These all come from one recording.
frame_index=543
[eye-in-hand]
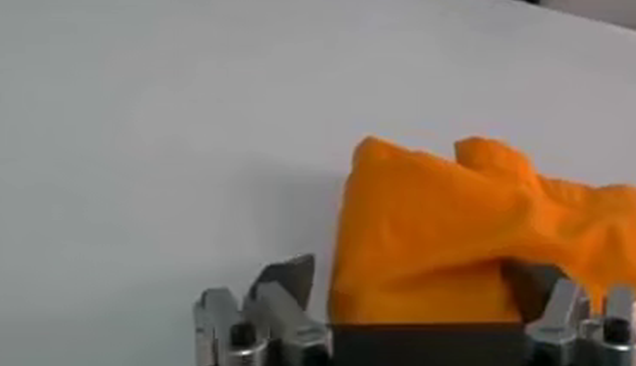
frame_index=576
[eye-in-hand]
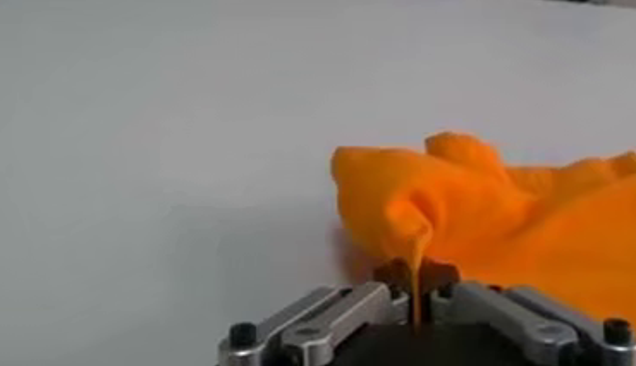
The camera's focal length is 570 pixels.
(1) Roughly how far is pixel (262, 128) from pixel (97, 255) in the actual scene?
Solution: 12.8 cm
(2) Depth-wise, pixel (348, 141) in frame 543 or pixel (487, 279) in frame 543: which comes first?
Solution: pixel (487, 279) in frame 543
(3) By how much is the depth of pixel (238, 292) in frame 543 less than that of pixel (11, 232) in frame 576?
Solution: 5.1 cm
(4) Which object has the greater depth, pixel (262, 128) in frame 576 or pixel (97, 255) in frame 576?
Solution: pixel (262, 128) in frame 576
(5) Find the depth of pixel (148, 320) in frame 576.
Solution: 23.9 cm
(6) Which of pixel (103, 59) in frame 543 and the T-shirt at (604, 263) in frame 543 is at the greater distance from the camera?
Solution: pixel (103, 59) in frame 543
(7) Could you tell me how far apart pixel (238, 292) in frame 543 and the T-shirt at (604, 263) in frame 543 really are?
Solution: 18.0 cm
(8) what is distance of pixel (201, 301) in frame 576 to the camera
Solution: 24.7 cm
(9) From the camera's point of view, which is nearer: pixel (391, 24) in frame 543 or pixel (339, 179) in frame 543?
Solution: pixel (339, 179) in frame 543
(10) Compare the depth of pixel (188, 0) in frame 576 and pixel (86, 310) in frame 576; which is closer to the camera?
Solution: pixel (86, 310) in frame 576
